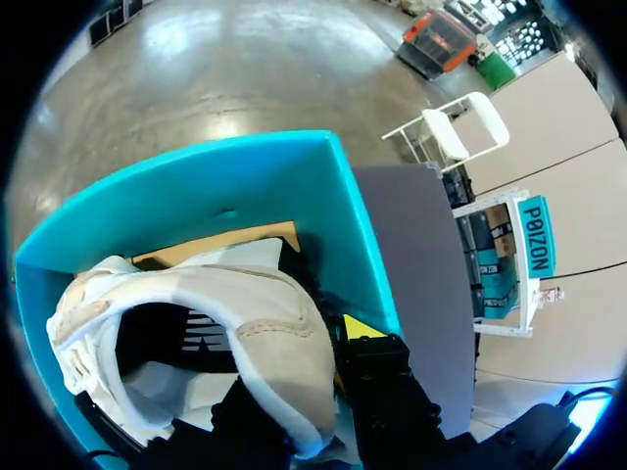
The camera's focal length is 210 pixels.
* **nearest to cam (the surface at (347, 162)|the surface at (202, 153)):** the surface at (202, 153)
* **the surface at (255, 170) z distance from camera:** 12.5cm
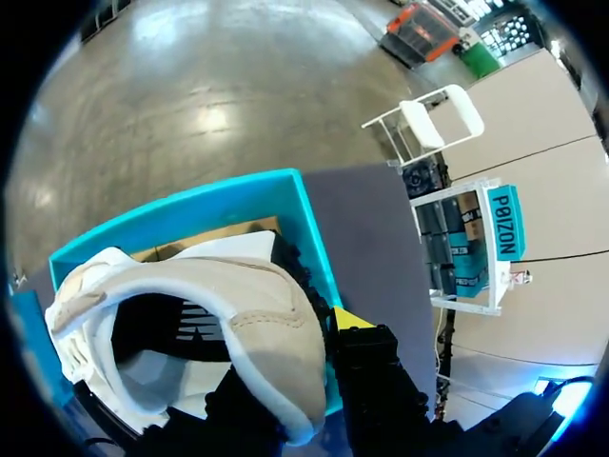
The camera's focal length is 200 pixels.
* **nearest to cam (the surface at (409, 135)|the surface at (343, 113)):** the surface at (343, 113)
* **the blue wall seen at (191, 205) z distance from camera:** 17.3cm
